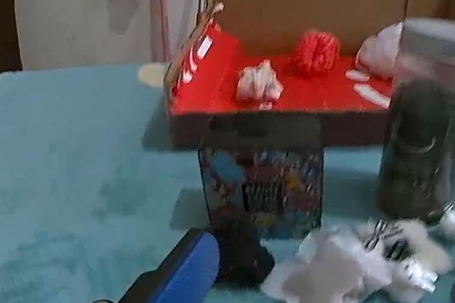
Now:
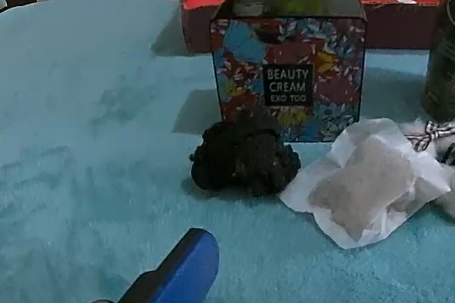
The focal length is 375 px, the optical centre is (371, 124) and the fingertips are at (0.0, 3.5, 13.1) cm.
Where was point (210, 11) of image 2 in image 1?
[194, 123]
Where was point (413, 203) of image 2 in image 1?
[363, 292]
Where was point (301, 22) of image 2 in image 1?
[271, 152]
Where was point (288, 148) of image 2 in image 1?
[264, 249]
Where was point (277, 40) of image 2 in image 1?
[252, 164]
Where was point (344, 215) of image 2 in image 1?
[310, 302]
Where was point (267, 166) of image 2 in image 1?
[249, 265]
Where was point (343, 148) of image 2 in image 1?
[308, 248]
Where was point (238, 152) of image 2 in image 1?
[226, 254]
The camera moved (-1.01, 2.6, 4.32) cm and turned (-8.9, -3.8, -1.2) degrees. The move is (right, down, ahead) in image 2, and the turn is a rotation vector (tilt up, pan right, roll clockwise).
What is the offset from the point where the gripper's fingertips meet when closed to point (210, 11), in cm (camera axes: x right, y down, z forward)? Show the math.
Same point in image 1: (194, 123)
Lens distortion: too large to triangulate
Depth ≈ 23.0 cm
Right of the camera ≈ -10.9 cm
Down from the camera ≈ -7.7 cm
Offset = (right, down, depth) - fingertips = (-10.9, -7.7, 23.0) - (0.0, 3.5, 13.1) = (-10.9, -11.2, 9.9) cm
Between the fingers? no
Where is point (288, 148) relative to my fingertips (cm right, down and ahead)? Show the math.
Same point in image 1: (264, 249)
Lens distortion: too large to triangulate
Depth ≈ 15.3 cm
Right of the camera = (x - centre x) · depth / focal length = (288 - 371) · 15.3 / 375 = -3.4 cm
Down from the camera = (y - centre y) · depth / focal length = (148 - 124) · 15.3 / 375 = 1.0 cm
Offset = (right, down, depth) - fingertips = (-3.4, 1.0, 15.3) - (0.0, 3.5, 13.1) = (-3.4, -2.5, 2.2) cm
Between the fingers? no
